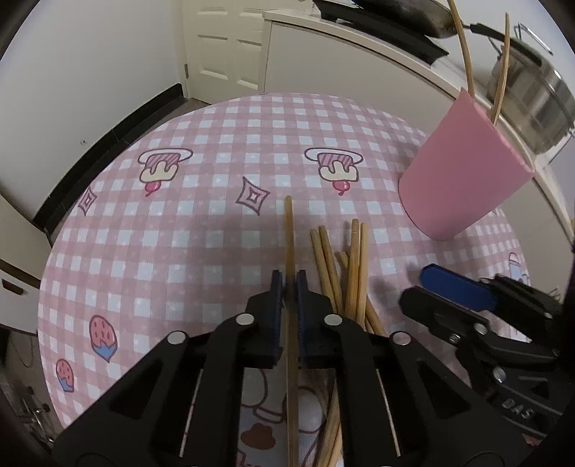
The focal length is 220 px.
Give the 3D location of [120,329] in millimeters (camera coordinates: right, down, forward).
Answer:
(-110, 70, 100)

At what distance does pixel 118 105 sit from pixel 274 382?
1.538 meters

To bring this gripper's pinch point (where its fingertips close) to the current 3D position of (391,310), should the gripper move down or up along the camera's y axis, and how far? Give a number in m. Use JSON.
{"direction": "down", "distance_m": 0.027}

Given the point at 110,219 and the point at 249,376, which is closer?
the point at 249,376

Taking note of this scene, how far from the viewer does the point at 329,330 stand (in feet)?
0.241

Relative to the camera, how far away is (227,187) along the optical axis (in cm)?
16.1

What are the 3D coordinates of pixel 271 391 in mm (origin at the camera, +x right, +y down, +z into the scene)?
(-10, 98, 101)

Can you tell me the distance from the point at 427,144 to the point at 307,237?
0.121 m

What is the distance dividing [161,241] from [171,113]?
4.914 feet

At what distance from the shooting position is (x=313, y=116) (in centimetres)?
21.7

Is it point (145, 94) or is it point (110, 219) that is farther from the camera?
point (145, 94)

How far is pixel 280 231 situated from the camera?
0.493 feet

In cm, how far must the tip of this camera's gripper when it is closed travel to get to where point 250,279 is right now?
2.4

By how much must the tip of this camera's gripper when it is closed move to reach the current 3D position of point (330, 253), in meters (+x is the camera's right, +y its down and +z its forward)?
(0.027, -0.014, 0.013)

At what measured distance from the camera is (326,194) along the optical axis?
17.0 centimetres

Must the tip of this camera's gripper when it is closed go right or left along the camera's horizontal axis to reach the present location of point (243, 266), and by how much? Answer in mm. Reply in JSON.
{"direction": "left", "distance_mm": 28}

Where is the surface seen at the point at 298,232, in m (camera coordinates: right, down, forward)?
(0.006, 0.008, 0.152)

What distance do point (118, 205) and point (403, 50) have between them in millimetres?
492

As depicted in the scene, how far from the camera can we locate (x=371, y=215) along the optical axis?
0.167 meters

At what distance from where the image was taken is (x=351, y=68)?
1.061ft

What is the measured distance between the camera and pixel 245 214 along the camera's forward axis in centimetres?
15.3

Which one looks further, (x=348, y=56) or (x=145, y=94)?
(x=145, y=94)

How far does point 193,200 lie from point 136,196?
5.3 centimetres

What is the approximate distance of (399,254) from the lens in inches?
6.08

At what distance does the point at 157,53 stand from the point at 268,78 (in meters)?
1.162

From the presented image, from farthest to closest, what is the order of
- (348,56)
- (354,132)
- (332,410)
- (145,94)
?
(145,94), (348,56), (354,132), (332,410)

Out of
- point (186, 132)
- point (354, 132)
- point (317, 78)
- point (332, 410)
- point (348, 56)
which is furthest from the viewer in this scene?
point (317, 78)
